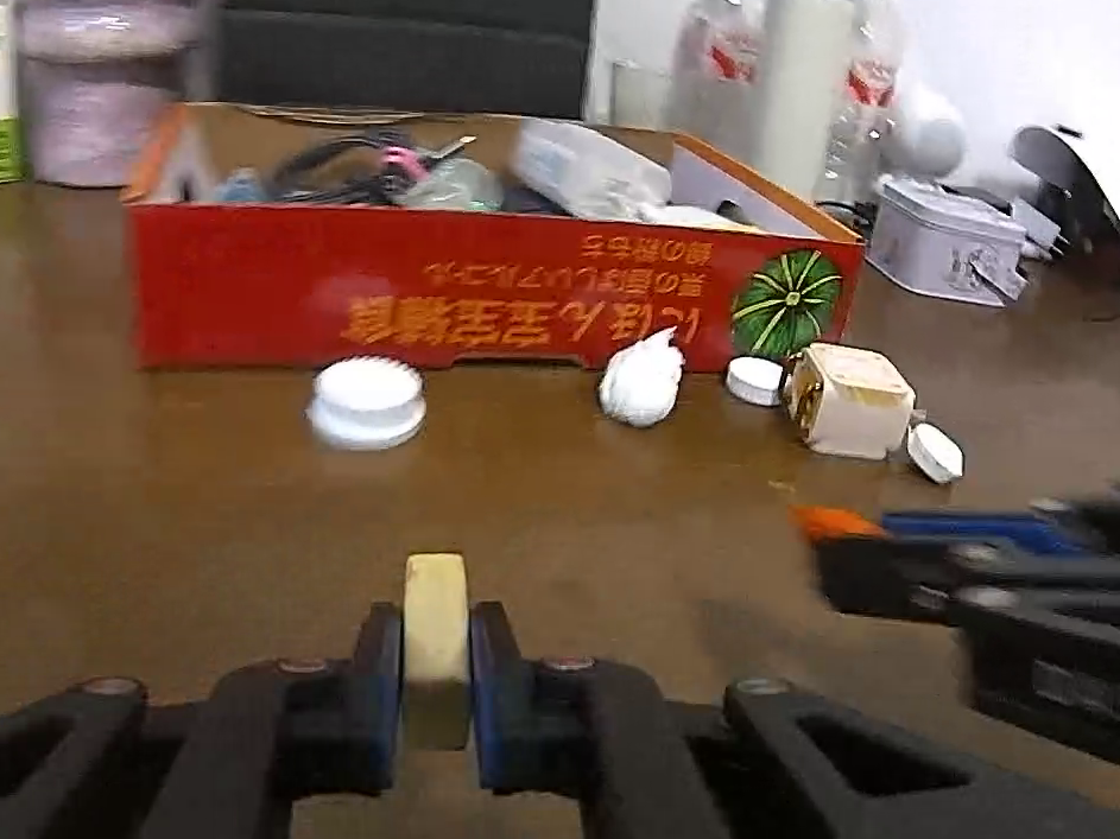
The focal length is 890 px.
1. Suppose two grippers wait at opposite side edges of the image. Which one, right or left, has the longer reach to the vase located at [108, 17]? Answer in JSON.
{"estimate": "right"}
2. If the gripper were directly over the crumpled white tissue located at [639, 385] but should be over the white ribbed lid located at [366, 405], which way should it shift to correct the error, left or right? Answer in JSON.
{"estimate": "left"}
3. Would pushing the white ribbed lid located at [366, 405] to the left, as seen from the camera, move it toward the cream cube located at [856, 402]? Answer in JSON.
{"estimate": "no"}
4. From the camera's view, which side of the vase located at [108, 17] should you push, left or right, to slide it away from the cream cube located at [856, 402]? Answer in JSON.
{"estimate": "right"}
